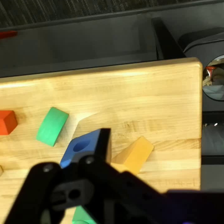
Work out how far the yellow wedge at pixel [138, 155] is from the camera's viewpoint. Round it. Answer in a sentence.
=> The z-distance from the camera to the yellow wedge at pixel [138, 155] is 46 cm.
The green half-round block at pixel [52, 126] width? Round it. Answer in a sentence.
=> A gripper closing on the green half-round block at pixel [52, 126] needs an opening of about 4 cm.
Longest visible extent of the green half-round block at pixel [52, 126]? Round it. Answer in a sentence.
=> Lengthwise, the green half-round block at pixel [52, 126] comes in at around 7 cm.
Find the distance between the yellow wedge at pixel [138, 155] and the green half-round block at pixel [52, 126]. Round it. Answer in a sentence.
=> The distance from the yellow wedge at pixel [138, 155] to the green half-round block at pixel [52, 126] is 18 cm.
